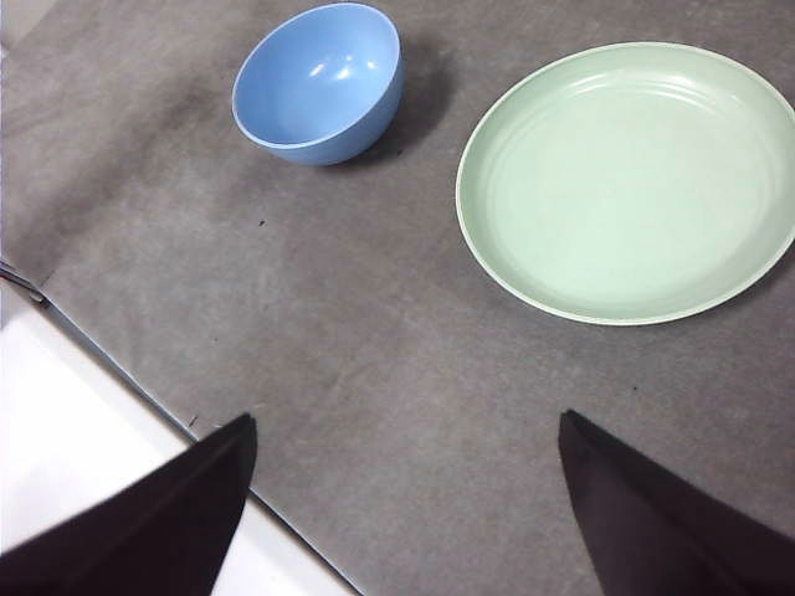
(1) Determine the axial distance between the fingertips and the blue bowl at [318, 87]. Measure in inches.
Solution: 15.5 in along the approach axis.
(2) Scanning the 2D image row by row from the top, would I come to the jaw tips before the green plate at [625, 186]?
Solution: No.
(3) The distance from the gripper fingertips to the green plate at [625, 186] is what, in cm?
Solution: Approximately 29.2 cm.
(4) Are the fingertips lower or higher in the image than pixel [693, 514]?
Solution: In the image, the fingertips appear higher than pixel [693, 514].
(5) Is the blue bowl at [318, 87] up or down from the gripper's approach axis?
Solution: Go up.
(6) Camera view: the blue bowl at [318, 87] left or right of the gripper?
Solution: That's left.
